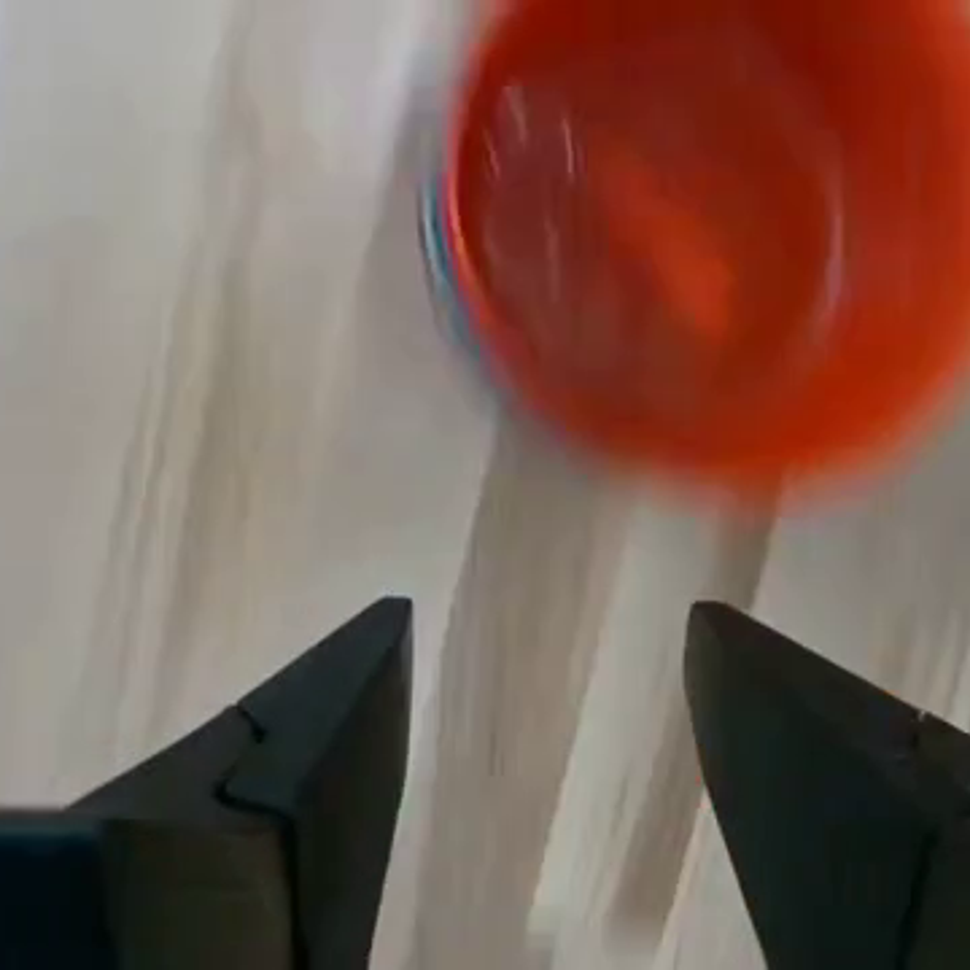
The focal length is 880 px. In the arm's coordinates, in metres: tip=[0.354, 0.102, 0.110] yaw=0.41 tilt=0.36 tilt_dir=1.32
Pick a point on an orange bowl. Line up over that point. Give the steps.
Orange bowl: at (728, 192)
Going straight down, the gripper lands at: (421, 534)
Error right in the picture: about 0.084 m
Error up in the picture: about 0.090 m
Picture right, in the arm's axes = (cos(yaw), sin(yaw)) = (cos(0.41), sin(0.41)) = (0.917, 0.399)
Picture up, in the arm's axes = (-sin(yaw), cos(yaw)) = (-0.399, 0.917)
Move = error right * picture right + error up * picture up = 0.084 * (0.917, 0.399) + 0.090 * (-0.399, 0.917) = (0.041, 0.116) m
Target = tip + move = (0.354, 0.102) + (0.041, 0.116) = (0.395, 0.218) m
Length of the move = sqrt(0.041^2 + 0.116^2) = 0.123 m
Lined up already (within 0.02 m)? 0.123 >= 0.02, so no
